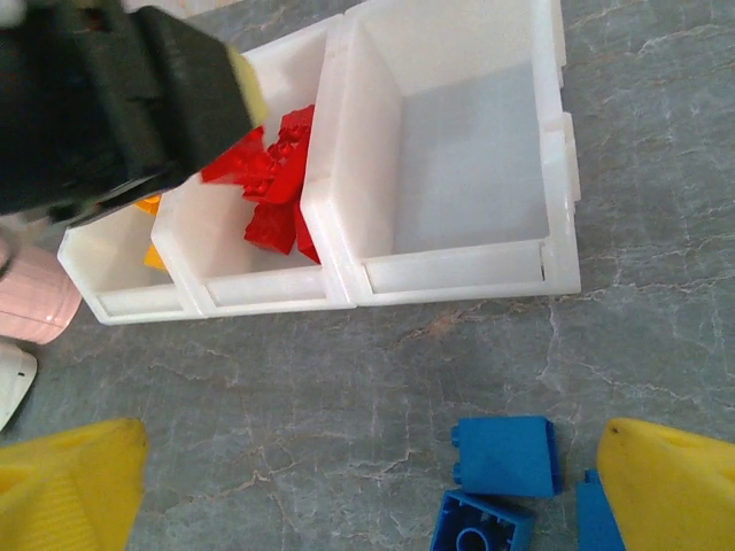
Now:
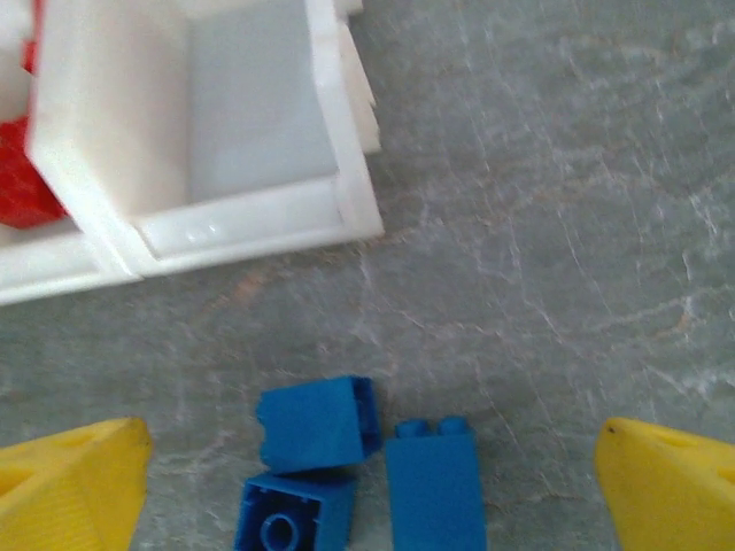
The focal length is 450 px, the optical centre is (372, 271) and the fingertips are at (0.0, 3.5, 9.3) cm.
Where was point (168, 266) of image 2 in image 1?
[380, 300]
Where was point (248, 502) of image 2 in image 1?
[446, 511]
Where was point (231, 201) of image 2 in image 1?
[446, 252]
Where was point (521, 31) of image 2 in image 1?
[731, 106]
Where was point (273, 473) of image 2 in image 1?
[465, 491]
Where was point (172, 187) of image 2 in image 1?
[383, 235]
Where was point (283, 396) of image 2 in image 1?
[477, 425]
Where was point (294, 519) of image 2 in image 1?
[487, 536]
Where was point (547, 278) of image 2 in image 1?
out of view
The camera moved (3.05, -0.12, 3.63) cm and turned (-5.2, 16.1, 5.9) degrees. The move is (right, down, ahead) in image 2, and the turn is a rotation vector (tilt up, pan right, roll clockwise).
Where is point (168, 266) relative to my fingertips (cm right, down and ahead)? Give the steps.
Same point in image 1: (380, 300)
Lens distortion: small
Without the rotation = (380, 300) rotated by (5.2, -16.1, -5.9) degrees = (252, 265)
Parallax in x = 252 - 168 = 84 px
Pixels from centre = 252 - 372 = -120 px
Depth = (focal length * move right - pixels from centre * move ahead) / parallax = (450 * 3.05 - (-120) * 3.63) / 84 = (1372.5 - (-435.6)) / 84 = 1808.1 / 84 = 21.5 cm
Right of the camera = (x - centre x) * depth / focal length = (168 - 372) * 21.5 / 450 = -9.7 cm
Down from the camera = (y - centre y) * depth / focal length = (266 - 271) * 21.5 / 450 = -0.2 cm
Offset = (right, down, depth) - fingertips = (-9.7, -0.2, 21.5) - (0.0, 3.5, 9.3) = (-9.7, -3.7, 12.2) cm
Between the fingers? no
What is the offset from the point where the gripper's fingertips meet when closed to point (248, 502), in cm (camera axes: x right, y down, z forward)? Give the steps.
Same point in image 1: (446, 511)
Lens distortion: small
Without the rotation = (446, 511) rotated by (5.2, -16.1, -5.9) degrees = (339, 456)
Parallax in x = 339 - 248 = 91 px
Pixels from centre = 339 - 372 = -33 px
Depth = (focal length * move right - pixels from centre * move ahead) / parallax = (450 * 3.05 - (-33) * 3.63) / 91 = (1372.5 - (-119.79)) / 91 = 1492.29 / 91 = 16.4 cm
Right of the camera = (x - centre x) * depth / focal length = (248 - 372) * 16.4 / 450 = -4.5 cm
Down from the camera = (y - centre y) * depth / focal length = (502 - 271) * 16.4 / 450 = 8.4 cm
Offset = (right, down, depth) - fingertips = (-4.5, 8.4, 16.4) - (0.0, 3.5, 9.3) = (-4.5, 4.9, 7.1) cm
Between the fingers? no
